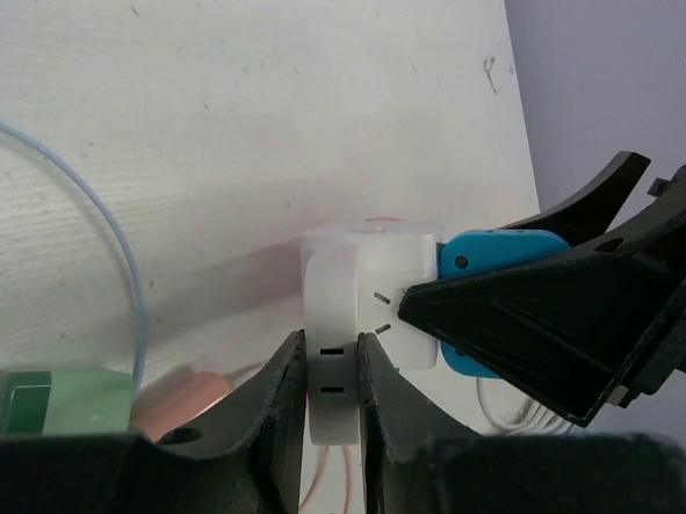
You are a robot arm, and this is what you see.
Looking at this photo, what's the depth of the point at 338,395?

0.138 meters

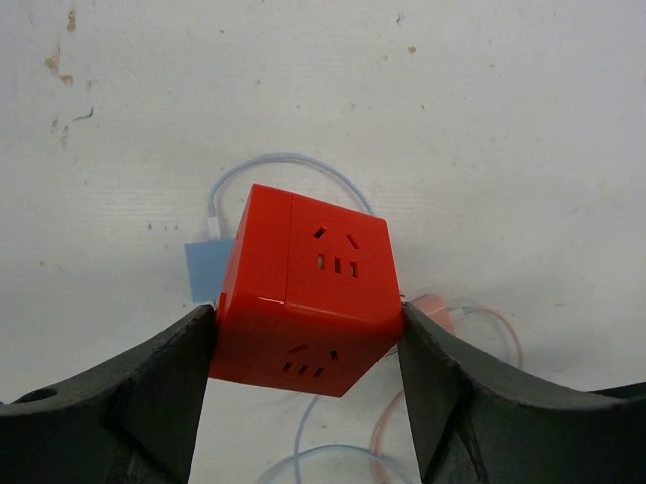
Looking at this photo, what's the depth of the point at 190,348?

0.114 meters

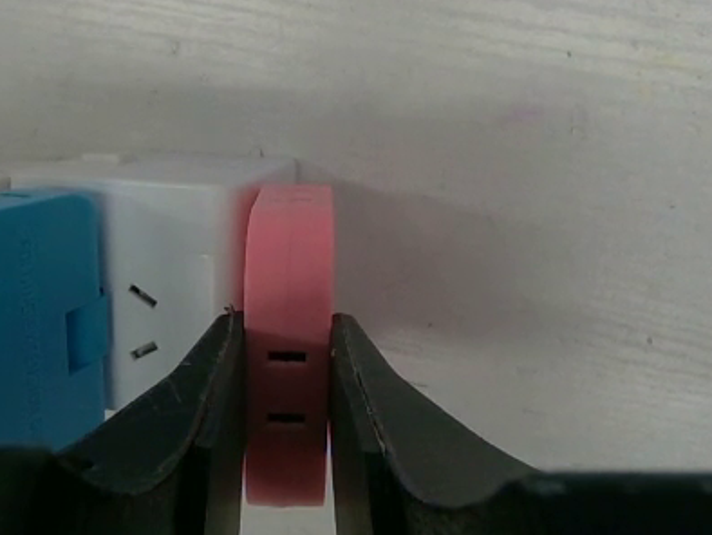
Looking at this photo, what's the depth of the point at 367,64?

0.198 meters

